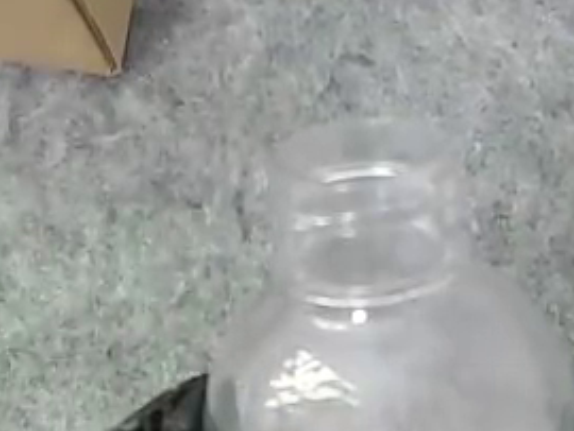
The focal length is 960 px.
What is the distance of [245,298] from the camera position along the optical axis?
8.10 inches

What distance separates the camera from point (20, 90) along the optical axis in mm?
219

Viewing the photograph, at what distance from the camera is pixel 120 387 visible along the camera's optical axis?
0.671 feet

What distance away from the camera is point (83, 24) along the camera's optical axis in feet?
0.617

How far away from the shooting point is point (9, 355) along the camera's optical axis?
0.682 ft

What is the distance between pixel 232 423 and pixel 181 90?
4.08 inches

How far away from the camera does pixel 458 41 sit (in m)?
0.214

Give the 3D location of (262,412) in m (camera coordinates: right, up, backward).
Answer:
(-0.003, -0.027, -0.131)

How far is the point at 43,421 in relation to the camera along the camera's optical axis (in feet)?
0.671

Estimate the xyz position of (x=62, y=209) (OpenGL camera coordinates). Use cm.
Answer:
(-4.8, 0.1, -21.3)

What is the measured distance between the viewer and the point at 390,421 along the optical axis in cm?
12.9

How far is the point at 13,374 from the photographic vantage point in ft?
0.679

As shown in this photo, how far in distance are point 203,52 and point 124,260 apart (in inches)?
1.95

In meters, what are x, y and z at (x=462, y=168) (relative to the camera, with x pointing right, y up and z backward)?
(0.038, 0.010, -0.208)

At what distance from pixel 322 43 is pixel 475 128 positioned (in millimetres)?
39

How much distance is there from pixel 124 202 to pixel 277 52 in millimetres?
47
